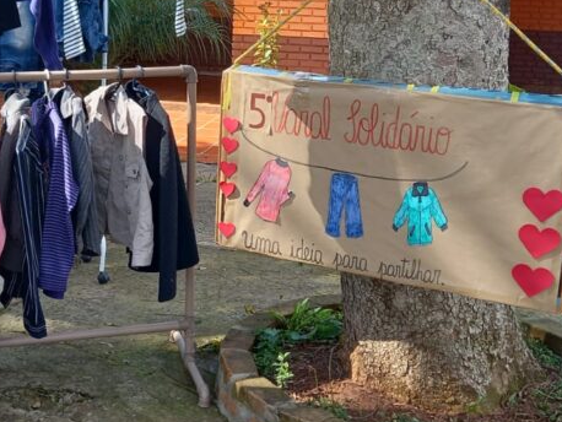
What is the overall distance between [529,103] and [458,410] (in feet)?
4.17

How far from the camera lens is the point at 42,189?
3580 millimetres

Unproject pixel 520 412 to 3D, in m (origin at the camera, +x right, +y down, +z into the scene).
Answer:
(0.93, 0.79, 3.77)

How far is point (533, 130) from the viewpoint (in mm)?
3119

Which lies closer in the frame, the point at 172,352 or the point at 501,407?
the point at 501,407

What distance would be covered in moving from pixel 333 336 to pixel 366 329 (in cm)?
52

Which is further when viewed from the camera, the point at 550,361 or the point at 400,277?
the point at 550,361

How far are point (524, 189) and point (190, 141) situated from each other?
147cm

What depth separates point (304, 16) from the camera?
33.7 ft

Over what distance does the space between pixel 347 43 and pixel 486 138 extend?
78 centimetres

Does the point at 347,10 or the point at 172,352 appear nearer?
the point at 347,10

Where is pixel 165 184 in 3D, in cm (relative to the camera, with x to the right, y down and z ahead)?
(-47, -11, 376)

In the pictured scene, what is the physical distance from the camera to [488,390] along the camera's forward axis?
377cm

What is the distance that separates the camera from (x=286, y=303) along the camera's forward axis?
15.1 ft

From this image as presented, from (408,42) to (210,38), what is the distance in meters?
9.37

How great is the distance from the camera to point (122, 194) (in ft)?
12.3

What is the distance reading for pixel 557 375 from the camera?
4.14 metres

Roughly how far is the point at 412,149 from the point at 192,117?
1038mm

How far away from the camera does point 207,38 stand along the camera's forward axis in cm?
1299

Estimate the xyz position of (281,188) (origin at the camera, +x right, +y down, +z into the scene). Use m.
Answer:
(0.00, -0.09, 3.59)

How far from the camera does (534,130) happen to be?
312 centimetres
